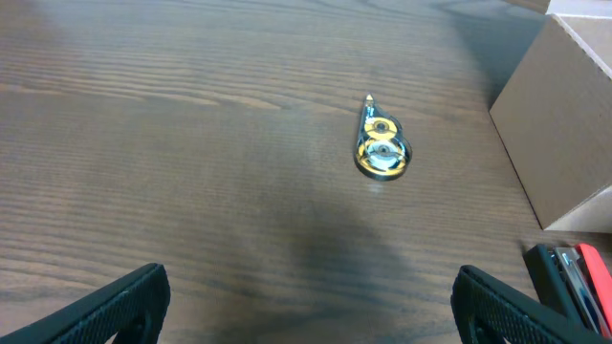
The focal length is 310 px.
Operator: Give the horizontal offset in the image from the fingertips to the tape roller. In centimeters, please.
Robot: 6.3 centimeters right.
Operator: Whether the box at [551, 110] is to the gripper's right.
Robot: Yes.
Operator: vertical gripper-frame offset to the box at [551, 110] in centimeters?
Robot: 1.4 centimeters up.
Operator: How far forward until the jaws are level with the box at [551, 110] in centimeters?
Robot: 15.2 centimeters.
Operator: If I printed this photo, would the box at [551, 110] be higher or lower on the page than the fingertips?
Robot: Higher.
